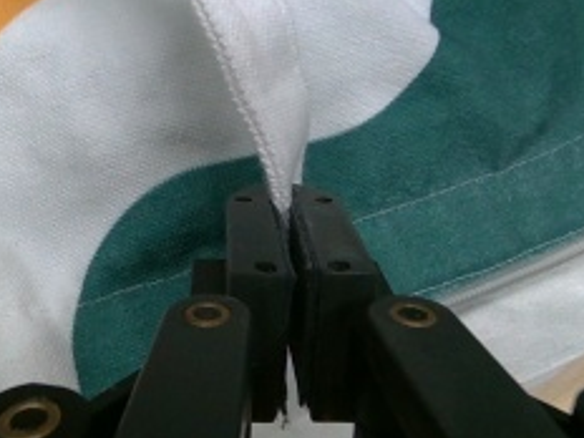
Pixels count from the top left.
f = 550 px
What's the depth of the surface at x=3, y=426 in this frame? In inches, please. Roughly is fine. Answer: Roughly 2 in from the viewpoint.
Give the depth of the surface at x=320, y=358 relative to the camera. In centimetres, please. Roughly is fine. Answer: Roughly 9 cm from the viewpoint.
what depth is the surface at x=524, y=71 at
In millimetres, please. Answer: Looks like 182 mm.
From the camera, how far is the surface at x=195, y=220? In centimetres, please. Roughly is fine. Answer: 16 cm.
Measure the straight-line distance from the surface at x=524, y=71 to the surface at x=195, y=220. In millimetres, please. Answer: About 115 mm apart.
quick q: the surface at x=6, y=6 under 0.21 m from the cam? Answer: yes
